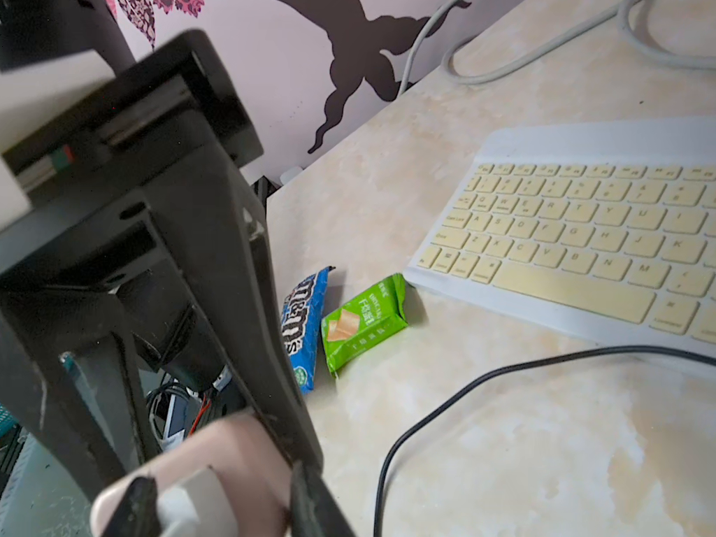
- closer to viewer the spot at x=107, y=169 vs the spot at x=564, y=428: the spot at x=107, y=169
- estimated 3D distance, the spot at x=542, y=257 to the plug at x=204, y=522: 30.4 centimeters
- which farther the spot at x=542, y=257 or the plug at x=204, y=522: the spot at x=542, y=257
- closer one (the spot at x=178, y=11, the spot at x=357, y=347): the spot at x=357, y=347
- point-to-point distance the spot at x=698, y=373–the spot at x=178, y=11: 57.4 centimeters
